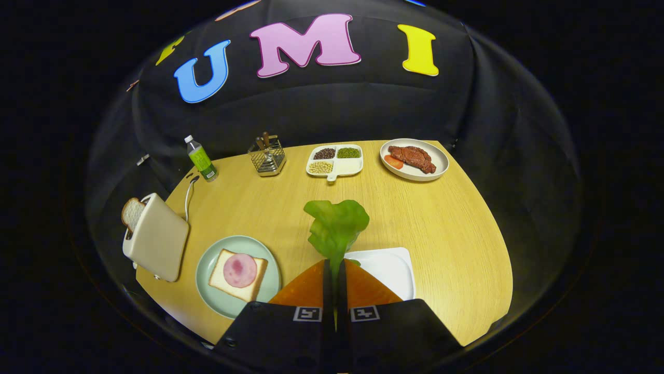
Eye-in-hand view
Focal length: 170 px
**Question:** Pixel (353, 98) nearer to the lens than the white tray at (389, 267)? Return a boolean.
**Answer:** false

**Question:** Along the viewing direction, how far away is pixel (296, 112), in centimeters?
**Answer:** 56.2

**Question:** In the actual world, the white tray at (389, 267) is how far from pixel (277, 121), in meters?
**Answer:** 0.656

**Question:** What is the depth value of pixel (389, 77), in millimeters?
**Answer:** 450

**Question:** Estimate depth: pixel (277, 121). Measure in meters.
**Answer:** 0.585

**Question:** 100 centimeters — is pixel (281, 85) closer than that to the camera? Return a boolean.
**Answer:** true

